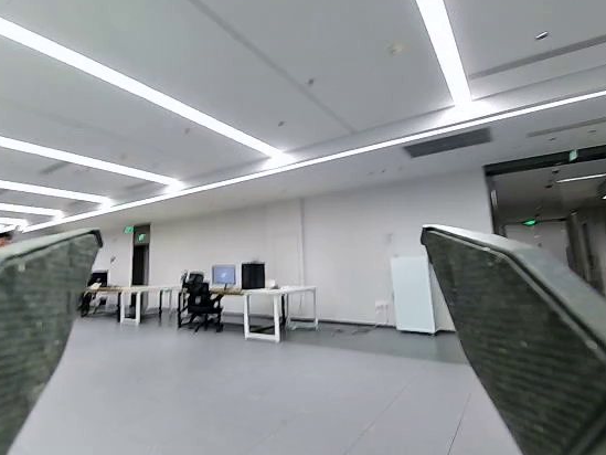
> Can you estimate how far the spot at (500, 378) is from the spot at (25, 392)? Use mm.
93 mm
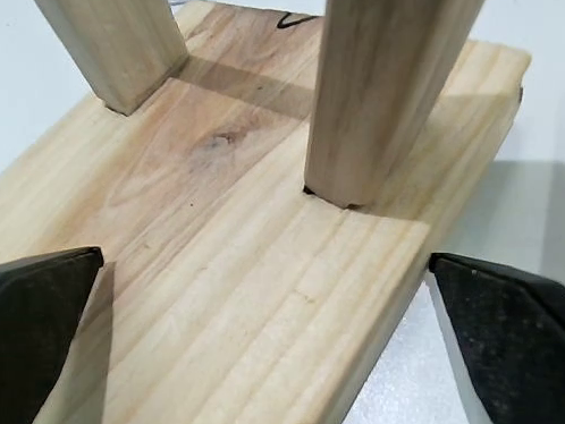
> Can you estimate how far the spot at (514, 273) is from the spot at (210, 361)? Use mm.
70 mm
